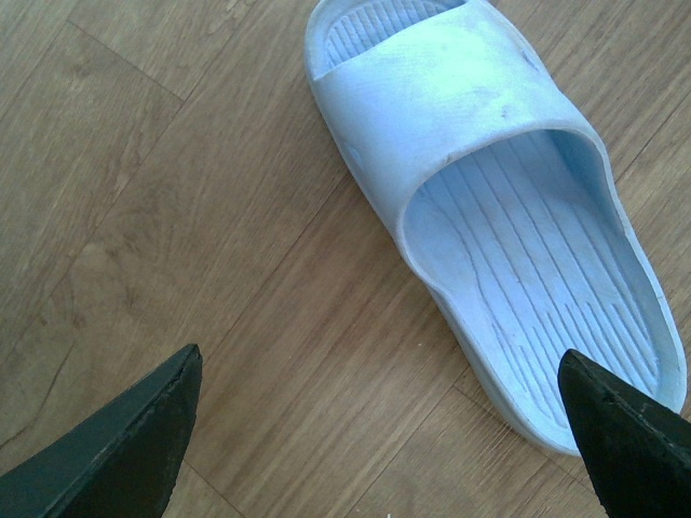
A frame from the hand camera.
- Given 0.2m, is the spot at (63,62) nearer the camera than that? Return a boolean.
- false
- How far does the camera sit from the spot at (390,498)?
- 0.211m
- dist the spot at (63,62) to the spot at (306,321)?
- 0.229m
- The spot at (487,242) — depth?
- 0.195m
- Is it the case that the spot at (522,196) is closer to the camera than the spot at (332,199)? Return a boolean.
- true
